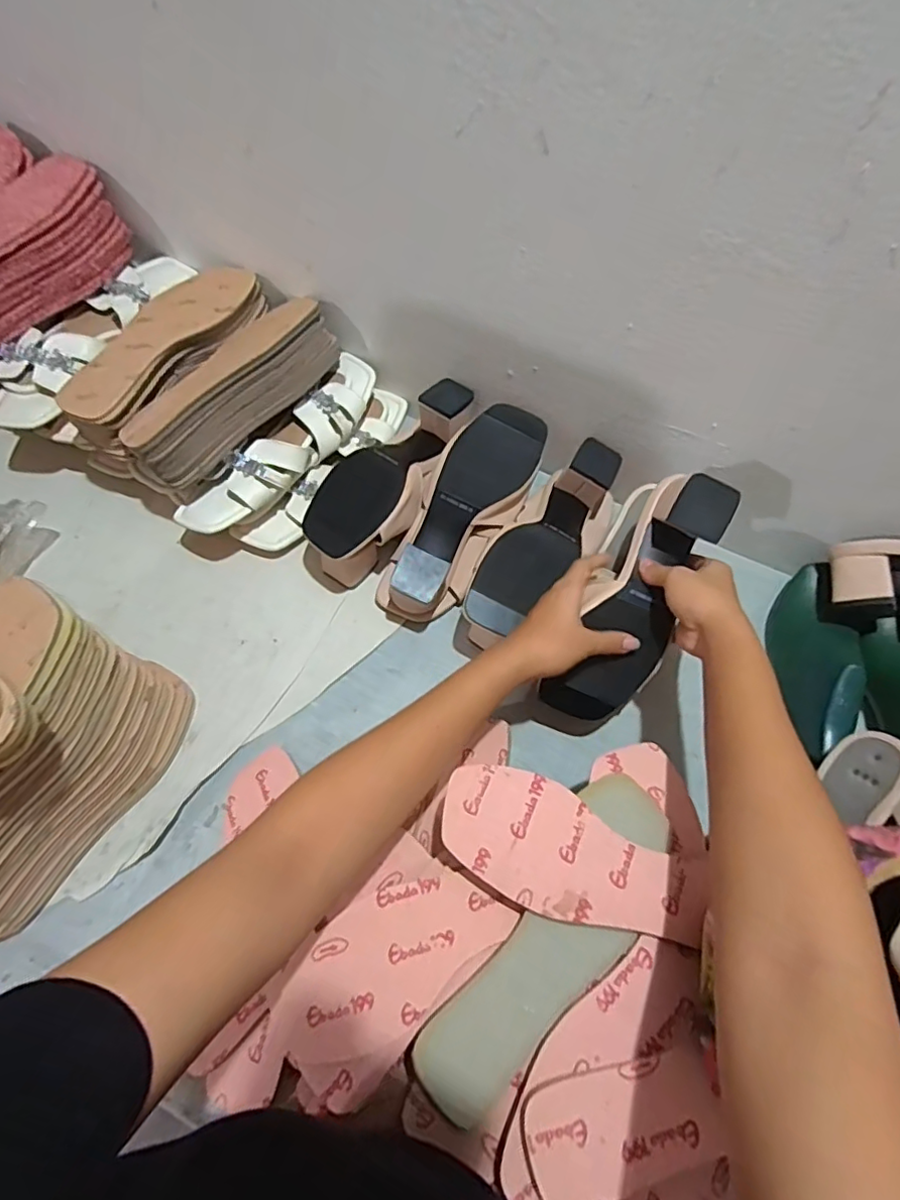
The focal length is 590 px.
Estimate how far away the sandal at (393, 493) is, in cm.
63.0
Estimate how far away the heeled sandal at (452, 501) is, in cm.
58.5
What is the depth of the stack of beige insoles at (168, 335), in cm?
60.9
